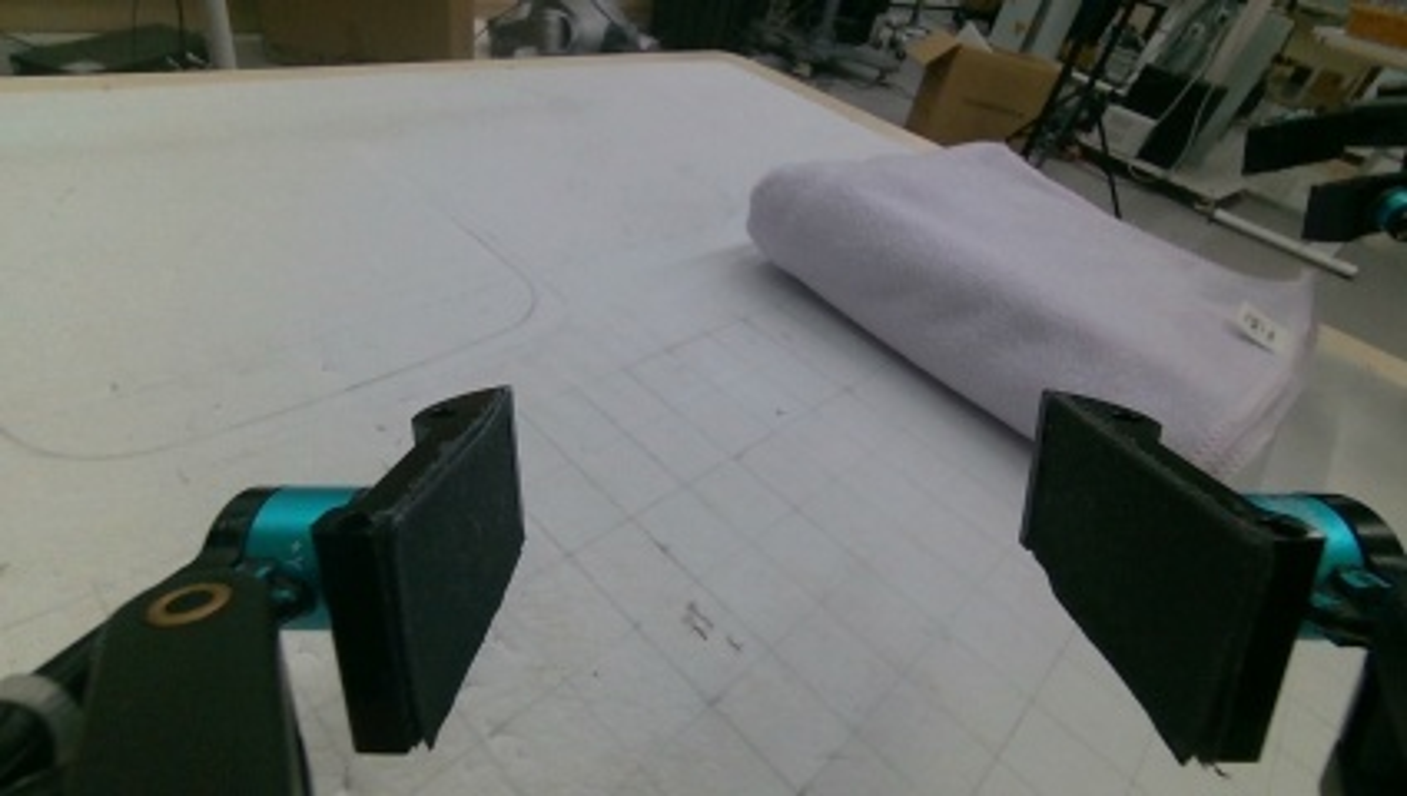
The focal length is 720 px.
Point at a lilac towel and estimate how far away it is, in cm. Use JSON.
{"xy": [1017, 290], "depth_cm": 23.7}
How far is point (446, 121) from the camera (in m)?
0.353
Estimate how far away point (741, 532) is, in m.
0.186
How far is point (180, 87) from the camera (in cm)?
32.0
